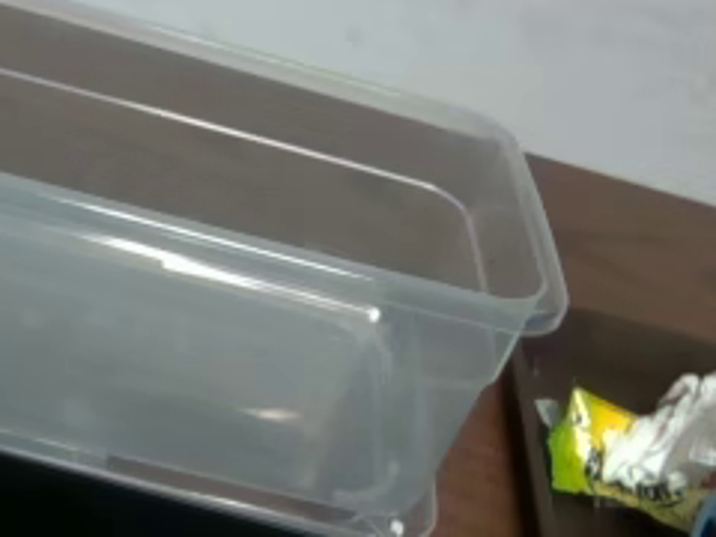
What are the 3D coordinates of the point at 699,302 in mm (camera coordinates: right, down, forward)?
(181, 18, 538)

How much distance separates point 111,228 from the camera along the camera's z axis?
254mm

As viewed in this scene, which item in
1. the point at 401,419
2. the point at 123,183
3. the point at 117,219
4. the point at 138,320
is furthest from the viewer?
the point at 123,183

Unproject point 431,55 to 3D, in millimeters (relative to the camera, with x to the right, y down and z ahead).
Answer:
(44, -133, 604)

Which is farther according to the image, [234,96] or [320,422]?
[234,96]

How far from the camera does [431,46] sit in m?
0.600

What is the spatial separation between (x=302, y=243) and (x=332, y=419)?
11.4 cm

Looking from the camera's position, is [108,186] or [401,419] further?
[108,186]

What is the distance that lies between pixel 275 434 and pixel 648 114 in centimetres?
40.8

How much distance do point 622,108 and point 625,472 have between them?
12.32 inches

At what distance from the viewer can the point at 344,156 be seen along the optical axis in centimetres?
37.5

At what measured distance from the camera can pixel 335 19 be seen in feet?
1.941

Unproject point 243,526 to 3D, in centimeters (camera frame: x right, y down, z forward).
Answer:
(-3.1, 6.8, 25.8)

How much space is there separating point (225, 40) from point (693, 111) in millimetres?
297

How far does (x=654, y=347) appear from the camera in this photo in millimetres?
477

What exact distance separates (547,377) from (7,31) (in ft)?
0.869

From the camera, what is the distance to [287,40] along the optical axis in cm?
59.9

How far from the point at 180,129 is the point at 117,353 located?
11.7 centimetres

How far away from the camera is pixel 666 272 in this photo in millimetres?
553

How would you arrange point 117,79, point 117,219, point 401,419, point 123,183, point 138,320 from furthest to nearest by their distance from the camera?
point 123,183 > point 117,79 > point 401,419 > point 138,320 > point 117,219

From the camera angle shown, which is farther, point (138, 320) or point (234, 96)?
point (234, 96)

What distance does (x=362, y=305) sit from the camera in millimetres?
272

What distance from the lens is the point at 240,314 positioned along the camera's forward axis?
275 mm
